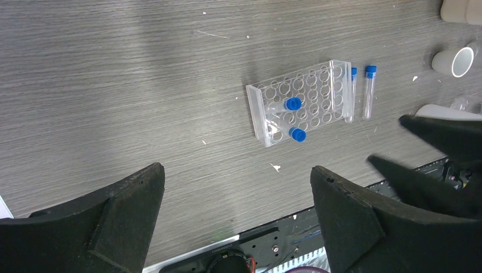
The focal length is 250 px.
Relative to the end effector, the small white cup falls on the right.
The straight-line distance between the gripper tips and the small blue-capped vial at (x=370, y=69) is 30.8cm.
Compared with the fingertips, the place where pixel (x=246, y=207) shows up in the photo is lower.
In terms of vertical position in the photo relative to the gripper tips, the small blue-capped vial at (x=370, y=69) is further up.
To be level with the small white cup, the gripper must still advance 24.7cm.
